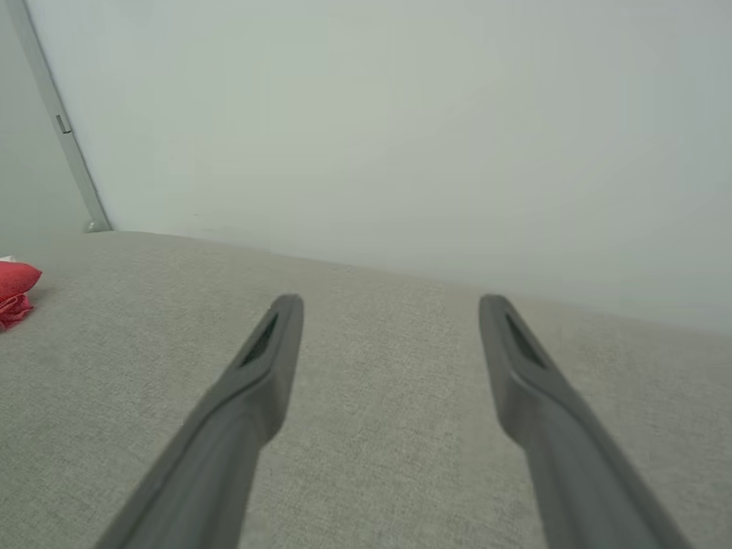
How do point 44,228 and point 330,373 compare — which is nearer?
point 330,373

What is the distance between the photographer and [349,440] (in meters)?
0.283

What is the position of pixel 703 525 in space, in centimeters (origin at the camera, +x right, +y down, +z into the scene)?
(18.0, 13.4, 22.0)

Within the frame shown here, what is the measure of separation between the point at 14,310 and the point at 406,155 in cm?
48.2

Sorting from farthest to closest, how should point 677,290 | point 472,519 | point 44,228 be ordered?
1. point 44,228
2. point 677,290
3. point 472,519

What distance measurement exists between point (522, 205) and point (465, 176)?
0.084m

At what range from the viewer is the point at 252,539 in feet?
0.769

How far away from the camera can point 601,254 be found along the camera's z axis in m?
0.558

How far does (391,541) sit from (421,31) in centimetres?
53.4

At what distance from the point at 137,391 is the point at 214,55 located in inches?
21.60

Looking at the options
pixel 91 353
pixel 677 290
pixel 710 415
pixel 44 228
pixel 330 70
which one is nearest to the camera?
pixel 710 415

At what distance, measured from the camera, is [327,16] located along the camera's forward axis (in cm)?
57.7

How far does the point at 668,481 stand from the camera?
0.243 metres

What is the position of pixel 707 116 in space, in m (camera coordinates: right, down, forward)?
(0.359, -0.167, 0.445)

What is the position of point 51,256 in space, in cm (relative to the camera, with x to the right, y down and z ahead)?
(-40.8, -2.4, 58.2)

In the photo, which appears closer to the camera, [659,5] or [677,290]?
[659,5]

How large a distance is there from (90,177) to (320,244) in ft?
1.849

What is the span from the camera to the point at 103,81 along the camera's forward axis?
80.8cm

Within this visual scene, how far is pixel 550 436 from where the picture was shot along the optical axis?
69mm

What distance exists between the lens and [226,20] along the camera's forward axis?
0.644 metres

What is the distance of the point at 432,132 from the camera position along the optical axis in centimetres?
58.4

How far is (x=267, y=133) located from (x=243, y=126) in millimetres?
46

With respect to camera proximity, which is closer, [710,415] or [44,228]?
[710,415]
